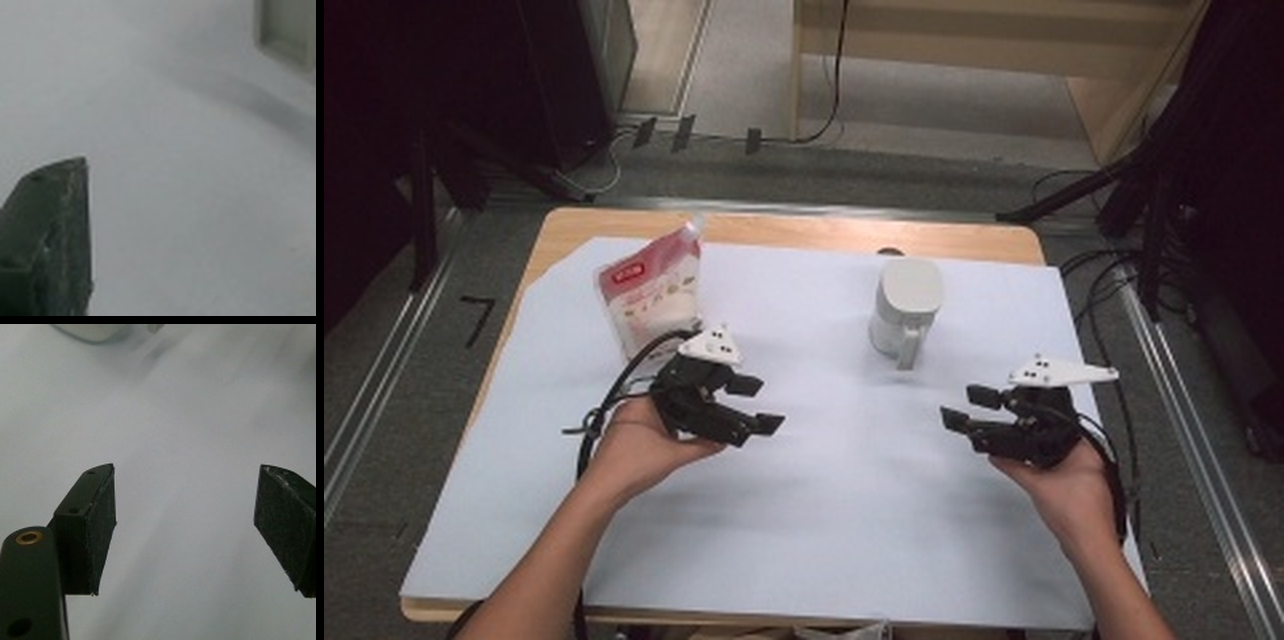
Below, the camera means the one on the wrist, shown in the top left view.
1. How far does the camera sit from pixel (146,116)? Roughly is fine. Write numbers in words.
Two hundred nineteen millimetres
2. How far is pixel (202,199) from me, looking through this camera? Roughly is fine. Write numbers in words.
One hundred ninety-seven millimetres
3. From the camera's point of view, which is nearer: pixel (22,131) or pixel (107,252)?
Pixel (107,252)
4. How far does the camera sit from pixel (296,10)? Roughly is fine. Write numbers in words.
One hundred eighty-five millimetres
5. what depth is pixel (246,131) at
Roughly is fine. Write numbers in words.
Two hundred eight millimetres
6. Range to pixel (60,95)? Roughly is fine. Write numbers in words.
Two hundred thirty-one millimetres
